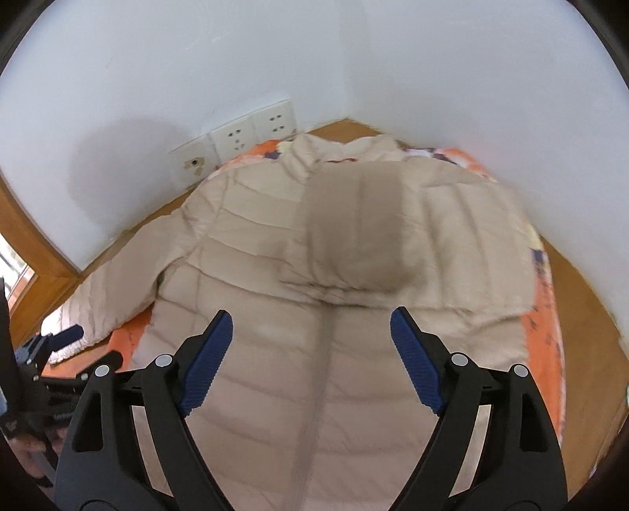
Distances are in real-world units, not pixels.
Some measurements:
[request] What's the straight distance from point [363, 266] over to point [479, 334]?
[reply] Approx. 13.6cm.
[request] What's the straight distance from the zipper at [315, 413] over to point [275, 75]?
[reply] Approx. 52.3cm.
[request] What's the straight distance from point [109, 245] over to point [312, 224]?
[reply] Approx. 45.9cm.
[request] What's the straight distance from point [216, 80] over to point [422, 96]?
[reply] Approx. 37.4cm.
